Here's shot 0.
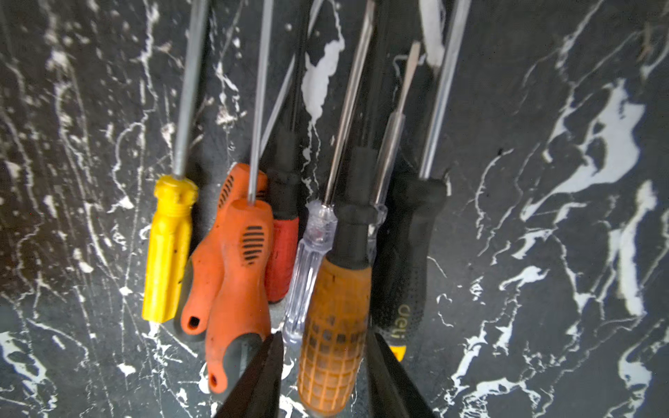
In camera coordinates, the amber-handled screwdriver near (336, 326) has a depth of 0.089 meters.
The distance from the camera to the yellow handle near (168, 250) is 0.104 meters.
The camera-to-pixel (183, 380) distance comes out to 0.159 meters.
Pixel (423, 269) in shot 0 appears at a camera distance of 0.100 meters.
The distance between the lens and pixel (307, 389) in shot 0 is 0.098 meters.
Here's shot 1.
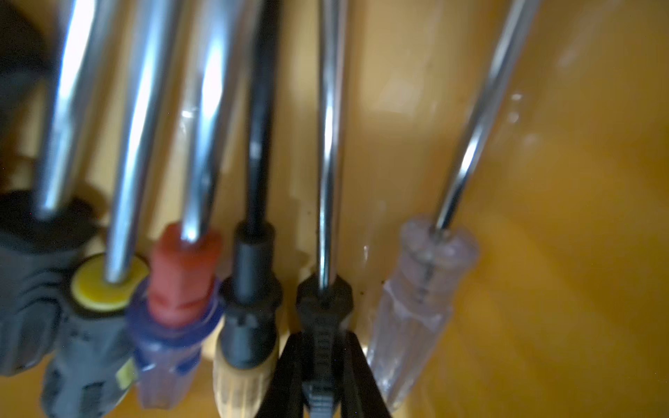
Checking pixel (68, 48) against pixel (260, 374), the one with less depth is pixel (68, 48).
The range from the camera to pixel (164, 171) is 0.069 meters.
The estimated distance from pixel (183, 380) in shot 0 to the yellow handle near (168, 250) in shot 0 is 0.109 meters.
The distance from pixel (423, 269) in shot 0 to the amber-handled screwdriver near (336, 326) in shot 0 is 0.043 meters.
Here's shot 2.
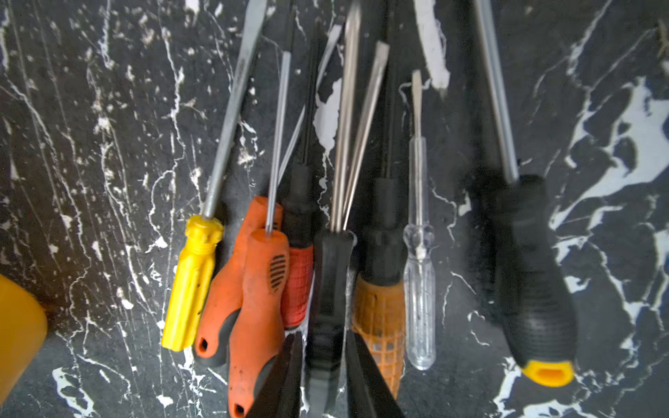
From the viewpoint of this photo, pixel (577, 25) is 0.085 meters away.
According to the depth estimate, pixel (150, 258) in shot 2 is 0.131 meters from the camera.
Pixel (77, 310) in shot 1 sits 0.069 meters from the camera.
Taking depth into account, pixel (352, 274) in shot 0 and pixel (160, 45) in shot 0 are 0.113 meters apart.
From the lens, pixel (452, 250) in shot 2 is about 0.114 meters away.
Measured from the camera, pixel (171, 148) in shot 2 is 0.112 meters away.
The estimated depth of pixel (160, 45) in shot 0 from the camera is 0.094 meters.
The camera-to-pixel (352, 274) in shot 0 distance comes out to 0.088 meters.
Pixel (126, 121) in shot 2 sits 0.110 meters from the camera.
